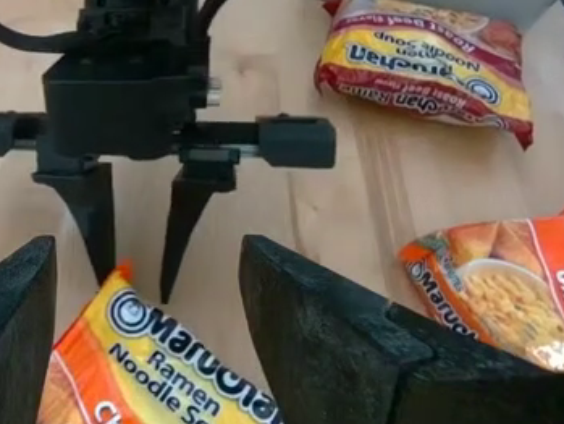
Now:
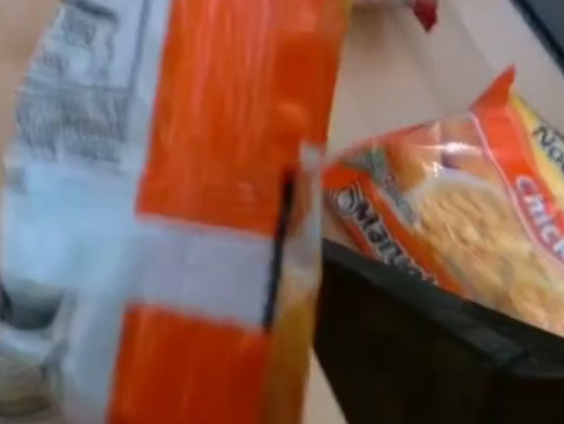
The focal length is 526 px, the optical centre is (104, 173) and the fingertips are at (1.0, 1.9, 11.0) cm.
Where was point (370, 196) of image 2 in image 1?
[432, 269]
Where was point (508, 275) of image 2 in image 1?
[529, 337]
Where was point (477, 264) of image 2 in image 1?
[503, 325]
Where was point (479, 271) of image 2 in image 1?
[504, 330]
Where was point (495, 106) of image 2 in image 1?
[561, 215]
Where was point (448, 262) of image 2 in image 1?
[482, 322]
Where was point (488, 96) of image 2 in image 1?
out of view
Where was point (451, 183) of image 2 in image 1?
[496, 268]
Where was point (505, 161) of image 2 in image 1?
[551, 258]
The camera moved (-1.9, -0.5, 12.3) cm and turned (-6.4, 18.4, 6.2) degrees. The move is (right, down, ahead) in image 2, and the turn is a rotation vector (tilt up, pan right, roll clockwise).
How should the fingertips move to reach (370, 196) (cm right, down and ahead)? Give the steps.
Same point in image 1: (432, 269)
Lens distortion: small
Without the rotation = (432, 269) rotated by (6.4, -18.4, -6.2) degrees = (233, 178)
Shift in x = 233 - 370 = -137 px
Pixels from centre = 233 - 104 = 129 px
Depth = (focal length · move right - pixels from centre · move ahead) / shift = (526 · (-1.9) - 129 · 12.3) / (-137) = (-999.4 - 1586.7) / (-137) = -2586.1 / (-137) = 18.9 cm
Right of the camera = (x - centre x) · depth / focal length = (370 - 104) · 18.9 / 526 = 9.6 cm
Down from the camera = (y - centre y) · depth / focal length = (196 - 173) · 18.9 / 526 = 0.8 cm
Offset = (right, down, depth) - fingertips = (9.6, 0.8, 18.9) - (1.0, 1.9, 11.0) = (8.6, -1.1, 7.9) cm
Between the fingers? no
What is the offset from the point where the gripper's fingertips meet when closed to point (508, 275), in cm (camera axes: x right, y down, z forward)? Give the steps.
Same point in image 1: (529, 337)
Lens distortion: small
Without the rotation = (529, 337) rotated by (6.4, -18.4, -6.2) degrees = (304, 223)
Shift in x = 304 - 508 = -204 px
Pixels from centre = 304 - 104 = 200 px
Depth = (focal length · move right - pixels from centre · move ahead) / shift = (526 · (-1.9) - 200 · 12.3) / (-204) = (-999.4 - 2460) / (-204) = -3459.4 / (-204) = 17.0 cm
Right of the camera ≈ 13.3 cm
Down from the camera ≈ 3.4 cm
Offset = (right, down, depth) - fingertips = (13.3, 3.4, 17.0) - (1.0, 1.9, 11.0) = (12.3, 1.5, 6.0) cm
Between the fingers? no
